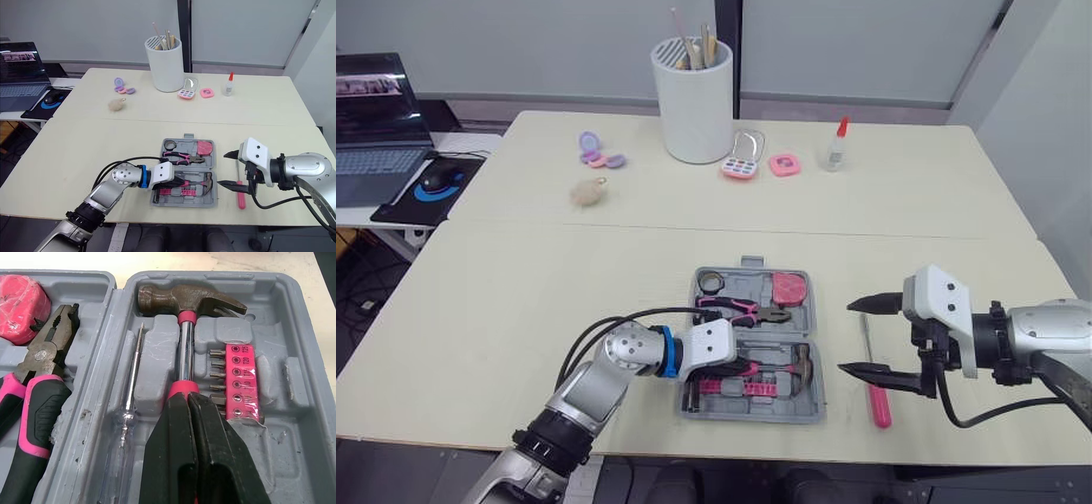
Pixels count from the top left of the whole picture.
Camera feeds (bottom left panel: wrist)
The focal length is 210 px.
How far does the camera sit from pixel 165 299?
145mm

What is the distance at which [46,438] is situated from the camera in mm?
101

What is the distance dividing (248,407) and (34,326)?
149 mm

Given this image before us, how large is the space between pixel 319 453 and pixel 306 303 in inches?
4.82

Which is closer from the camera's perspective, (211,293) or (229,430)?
(229,430)

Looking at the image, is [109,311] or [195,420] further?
[109,311]

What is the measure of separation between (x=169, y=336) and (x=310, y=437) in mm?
91

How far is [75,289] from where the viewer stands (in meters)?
0.163

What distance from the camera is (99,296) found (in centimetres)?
16.6

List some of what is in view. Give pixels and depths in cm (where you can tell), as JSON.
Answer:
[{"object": "clear screwdriver", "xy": [128, 409]}, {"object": "hammer", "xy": [184, 300], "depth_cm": 14.0}]

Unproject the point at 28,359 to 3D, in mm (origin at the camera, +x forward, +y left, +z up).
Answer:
(125, 85, 12)

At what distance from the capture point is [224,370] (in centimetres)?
12.1

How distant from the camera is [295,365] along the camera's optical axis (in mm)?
113

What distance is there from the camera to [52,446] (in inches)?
3.99

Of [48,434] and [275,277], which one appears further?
[275,277]

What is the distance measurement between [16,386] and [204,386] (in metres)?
0.105

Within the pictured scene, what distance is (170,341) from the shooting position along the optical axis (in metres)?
0.126

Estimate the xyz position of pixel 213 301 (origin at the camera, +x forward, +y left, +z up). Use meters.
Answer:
(0.139, -0.030, 0.052)
